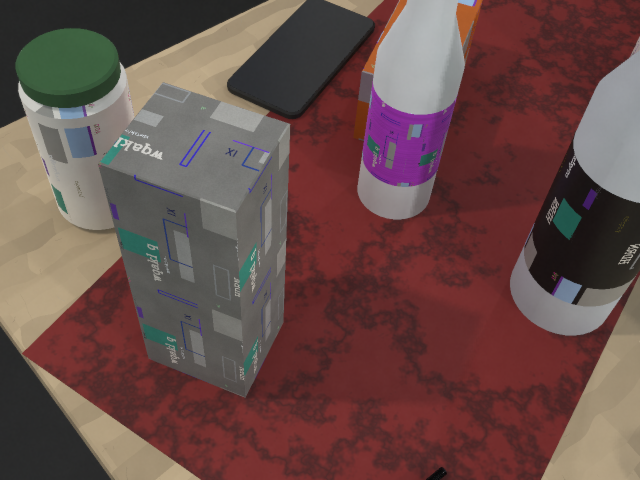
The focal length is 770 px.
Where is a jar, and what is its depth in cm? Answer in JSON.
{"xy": [75, 116], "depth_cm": 49.0}
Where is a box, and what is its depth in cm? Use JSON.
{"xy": [202, 232], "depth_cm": 37.8}
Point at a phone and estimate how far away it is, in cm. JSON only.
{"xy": [301, 58], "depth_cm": 70.9}
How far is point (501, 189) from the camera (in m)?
0.64
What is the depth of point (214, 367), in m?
0.49
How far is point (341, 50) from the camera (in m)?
0.72
